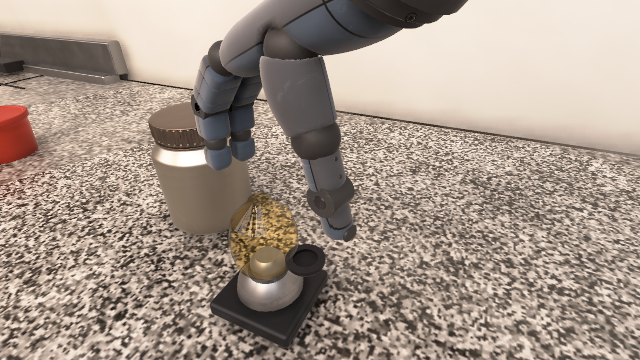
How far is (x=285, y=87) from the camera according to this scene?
0.13 metres

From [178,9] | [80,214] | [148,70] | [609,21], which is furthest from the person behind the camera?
[148,70]

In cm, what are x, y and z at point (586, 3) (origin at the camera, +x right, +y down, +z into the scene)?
(37.8, -25.0, 47.2)

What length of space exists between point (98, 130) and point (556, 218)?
30.81 inches

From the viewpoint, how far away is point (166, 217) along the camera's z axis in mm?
418

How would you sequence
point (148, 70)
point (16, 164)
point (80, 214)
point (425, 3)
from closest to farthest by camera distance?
1. point (425, 3)
2. point (80, 214)
3. point (16, 164)
4. point (148, 70)

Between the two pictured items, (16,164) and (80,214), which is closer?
(80,214)

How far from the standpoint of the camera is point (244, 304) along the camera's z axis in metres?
0.28

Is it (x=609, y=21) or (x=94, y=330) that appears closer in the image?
(x=94, y=330)

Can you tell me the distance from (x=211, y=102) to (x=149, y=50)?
86.3cm

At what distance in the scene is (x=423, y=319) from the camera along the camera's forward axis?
0.945 feet

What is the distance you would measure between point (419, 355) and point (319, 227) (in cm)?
17.5

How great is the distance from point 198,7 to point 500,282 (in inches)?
31.43

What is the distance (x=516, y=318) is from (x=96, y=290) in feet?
1.27

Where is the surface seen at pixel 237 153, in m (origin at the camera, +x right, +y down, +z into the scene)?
(-0.057, -0.018, 0.230)

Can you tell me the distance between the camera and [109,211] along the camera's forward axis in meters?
0.43

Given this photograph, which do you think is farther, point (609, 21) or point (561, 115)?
point (561, 115)

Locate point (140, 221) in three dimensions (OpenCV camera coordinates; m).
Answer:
(-0.222, 0.051, 0.412)

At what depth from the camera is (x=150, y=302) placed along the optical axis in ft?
1.01

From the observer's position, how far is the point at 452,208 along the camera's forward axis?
42.1cm

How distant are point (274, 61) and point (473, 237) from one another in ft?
1.08

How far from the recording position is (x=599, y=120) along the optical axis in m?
0.53

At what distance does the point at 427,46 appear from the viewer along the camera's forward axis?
0.59m
